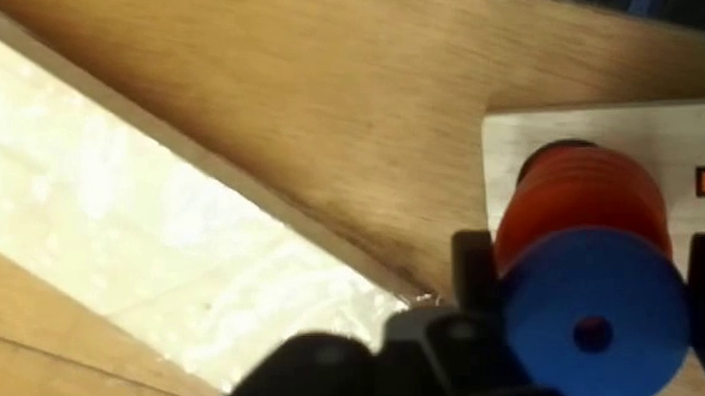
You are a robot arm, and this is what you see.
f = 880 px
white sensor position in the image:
no white sensor in this image
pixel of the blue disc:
(594, 361)
